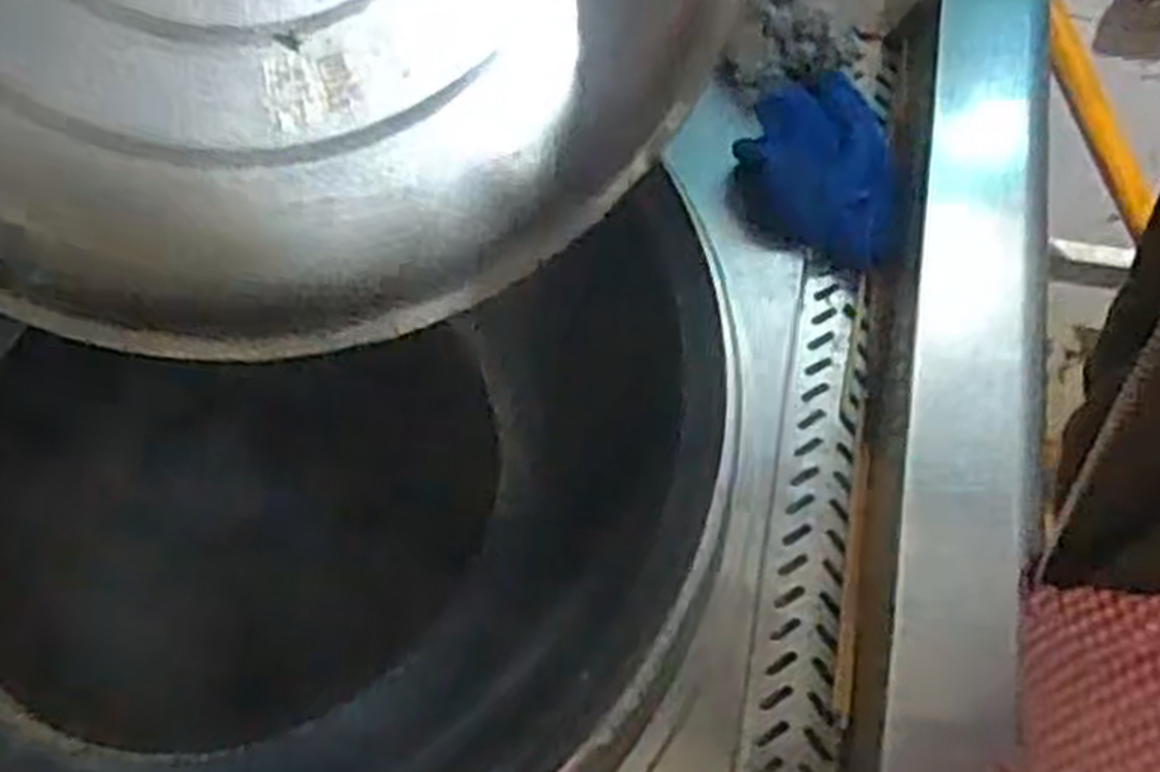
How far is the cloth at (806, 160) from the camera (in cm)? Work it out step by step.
Endpoints: (838, 72), (838, 271)
Physical size ≈ 13.8 cm
Apparent size = 271 − 72 = 199 px
Focal length ≈ 1160 px
Distance from the camera = focal length × physical size ÷ apparent size = 1160 × 13.8 ÷ 199 = 80.4 cm
